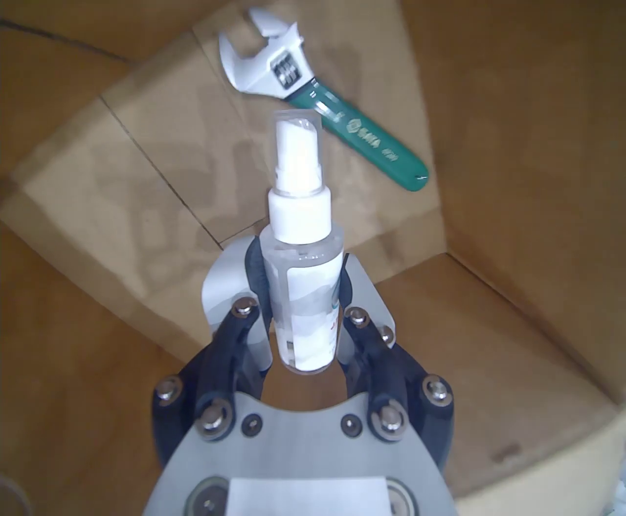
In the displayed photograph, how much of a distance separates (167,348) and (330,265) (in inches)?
8.21

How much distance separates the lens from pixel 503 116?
102 millimetres

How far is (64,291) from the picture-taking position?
0.555 ft

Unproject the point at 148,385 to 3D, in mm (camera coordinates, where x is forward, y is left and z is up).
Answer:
(192, 133, -107)

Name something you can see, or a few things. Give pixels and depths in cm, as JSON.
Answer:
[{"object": "spray bottle", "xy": [298, 215], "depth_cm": 9.4}, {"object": "cardboard box", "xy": [495, 313], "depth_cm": 15.9}, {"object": "green-handled wrench", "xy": [314, 96], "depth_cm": 13.4}]

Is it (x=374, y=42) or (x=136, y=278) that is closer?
(x=374, y=42)

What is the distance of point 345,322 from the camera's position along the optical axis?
0.092 m

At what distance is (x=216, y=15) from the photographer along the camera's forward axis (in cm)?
10.9

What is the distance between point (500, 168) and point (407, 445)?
0.456 ft

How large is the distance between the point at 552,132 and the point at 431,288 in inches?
5.30

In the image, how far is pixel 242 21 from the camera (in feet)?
0.369

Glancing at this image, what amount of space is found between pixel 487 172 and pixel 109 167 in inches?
8.85

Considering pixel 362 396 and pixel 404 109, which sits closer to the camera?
pixel 362 396

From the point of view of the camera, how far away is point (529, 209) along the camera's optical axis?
0.370ft

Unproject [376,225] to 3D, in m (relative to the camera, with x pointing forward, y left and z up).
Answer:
(0.191, -0.059, 0.028)

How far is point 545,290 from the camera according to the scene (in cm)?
12.5

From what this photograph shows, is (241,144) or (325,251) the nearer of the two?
(325,251)

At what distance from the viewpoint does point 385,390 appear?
0.212 ft
